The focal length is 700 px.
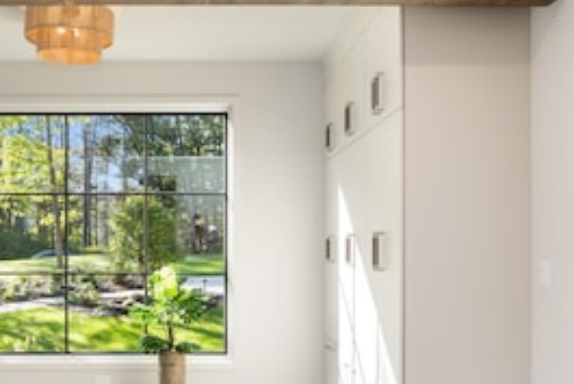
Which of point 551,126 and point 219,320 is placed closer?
point 551,126

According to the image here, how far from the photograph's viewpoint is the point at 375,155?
4.16m

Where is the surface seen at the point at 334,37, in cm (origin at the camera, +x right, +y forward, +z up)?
(33, 523, 111)

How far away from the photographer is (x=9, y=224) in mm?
5861

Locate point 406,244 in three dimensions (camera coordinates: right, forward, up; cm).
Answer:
(57, 348, -26)

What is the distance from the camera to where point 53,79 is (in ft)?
18.8

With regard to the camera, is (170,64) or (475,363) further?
(170,64)

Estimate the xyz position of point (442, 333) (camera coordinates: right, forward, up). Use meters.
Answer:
(0.75, 3.46, -0.70)

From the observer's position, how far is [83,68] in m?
5.74

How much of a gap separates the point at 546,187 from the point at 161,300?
3.12 m

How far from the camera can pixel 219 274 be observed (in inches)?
239

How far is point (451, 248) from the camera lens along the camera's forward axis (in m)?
3.50

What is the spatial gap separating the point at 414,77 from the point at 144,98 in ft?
9.47

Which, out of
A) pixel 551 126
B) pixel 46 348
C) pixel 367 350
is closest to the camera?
pixel 551 126

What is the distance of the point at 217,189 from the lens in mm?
6059

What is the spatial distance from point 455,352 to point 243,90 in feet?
10.3

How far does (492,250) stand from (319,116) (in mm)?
2684

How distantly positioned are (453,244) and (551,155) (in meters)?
0.59

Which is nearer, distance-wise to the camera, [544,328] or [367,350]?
[544,328]

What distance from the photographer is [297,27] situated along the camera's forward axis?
498 cm

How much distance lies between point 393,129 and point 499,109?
52 centimetres

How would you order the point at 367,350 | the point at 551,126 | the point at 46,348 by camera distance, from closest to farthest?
the point at 551,126, the point at 367,350, the point at 46,348

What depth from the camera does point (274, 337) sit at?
227 inches
